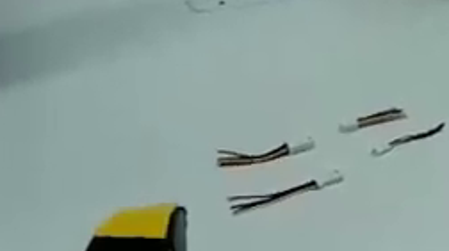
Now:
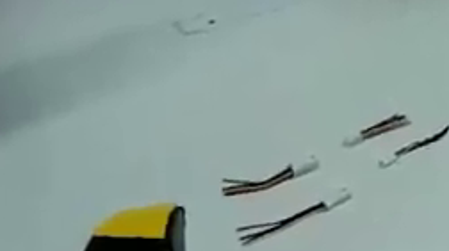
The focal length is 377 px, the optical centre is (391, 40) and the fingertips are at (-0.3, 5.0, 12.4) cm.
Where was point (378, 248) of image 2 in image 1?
[366, 230]
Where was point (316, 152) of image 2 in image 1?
[313, 134]
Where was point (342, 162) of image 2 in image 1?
[338, 146]
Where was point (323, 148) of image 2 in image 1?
[320, 131]
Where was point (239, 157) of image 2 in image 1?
[236, 131]
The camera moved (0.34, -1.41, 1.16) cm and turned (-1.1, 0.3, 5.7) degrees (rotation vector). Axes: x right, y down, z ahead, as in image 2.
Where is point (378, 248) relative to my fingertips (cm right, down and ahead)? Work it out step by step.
Same point in image 1: (366, 230)
Lens distortion: too large to triangulate
Depth by eye ≈ 25.7 cm
Right of the camera ≈ -1.0 cm
Down from the camera ≈ 15.9 cm
Offset = (right, down, depth) − fingertips = (-1.0, 15.9, 25.7) − (-0.3, 5.0, 12.4) = (-0.7, 10.9, 13.3) cm
Between the fingers? no
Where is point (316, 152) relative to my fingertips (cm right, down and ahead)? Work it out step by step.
Same point in image 1: (313, 134)
Lens distortion: too large to triangulate
Depth by eye ≈ 34.4 cm
Right of the camera ≈ -7.1 cm
Down from the camera ≈ 10.7 cm
Offset = (right, down, depth) − fingertips = (-7.1, 10.7, 34.4) − (-0.3, 5.0, 12.4) = (-6.8, 5.7, 22.0) cm
Between the fingers? no
